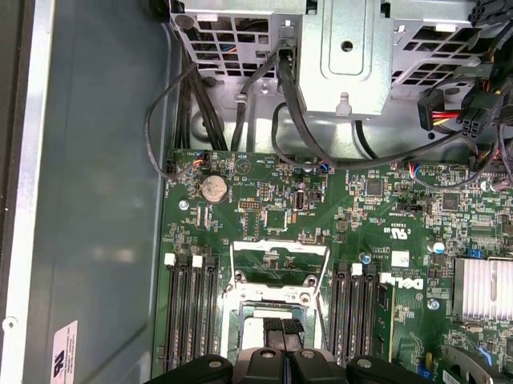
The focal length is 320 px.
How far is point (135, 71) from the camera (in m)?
0.190
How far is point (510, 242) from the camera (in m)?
0.238
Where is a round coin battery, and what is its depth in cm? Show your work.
Location: (214, 187)
Endpoints: (207, 178), (221, 200)
Size in the image = √((221 - 207)² + (200 - 178)²) = 26 px
Real size ≈ 2.0 cm
Depth = focal length × real size / size in the image = 320 × 2.0 / 26 = 24.6 cm
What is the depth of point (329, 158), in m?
0.216
